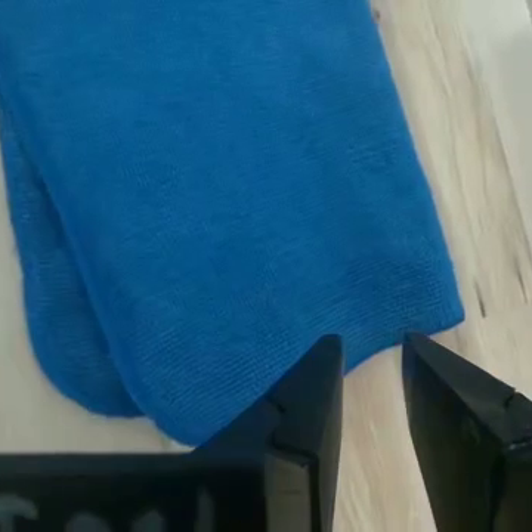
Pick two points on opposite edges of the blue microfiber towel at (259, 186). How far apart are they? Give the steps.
Physical span ~ 14.2 cm
Opposite edges: (16, 235), (414, 156)
Span in pixels = sqrt((414 - 16)**2 + (235 - 156)**2) = 406 px
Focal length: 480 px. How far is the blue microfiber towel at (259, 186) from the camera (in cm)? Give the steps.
Distance from the camera = focal length * physical span / span in pixels = 480 * 14.2 / 406 = 16.8 cm
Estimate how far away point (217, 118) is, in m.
0.164
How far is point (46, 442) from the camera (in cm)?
14.1
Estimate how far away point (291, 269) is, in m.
0.171
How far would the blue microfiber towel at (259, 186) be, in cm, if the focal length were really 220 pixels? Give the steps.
Distance from the camera = focal length * physical span / span in pixels = 220 * 14.2 / 406 = 7.7 cm
